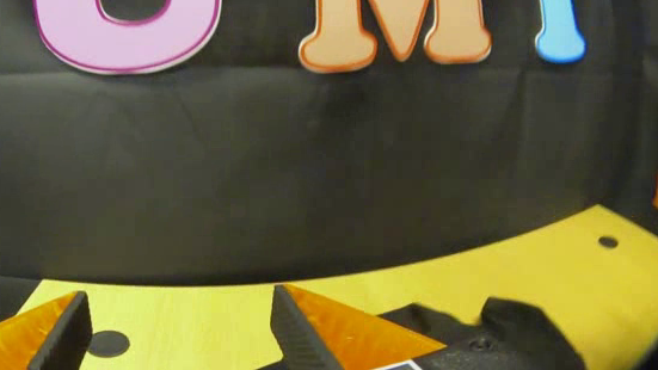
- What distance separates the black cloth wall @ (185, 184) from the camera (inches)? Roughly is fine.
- 18 inches
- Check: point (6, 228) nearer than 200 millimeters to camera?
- No
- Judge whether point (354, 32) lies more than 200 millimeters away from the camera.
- Yes
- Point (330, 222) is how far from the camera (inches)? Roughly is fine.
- 21 inches
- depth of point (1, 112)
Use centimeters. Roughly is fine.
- 34 centimeters
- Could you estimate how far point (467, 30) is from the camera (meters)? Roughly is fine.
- 0.51 meters
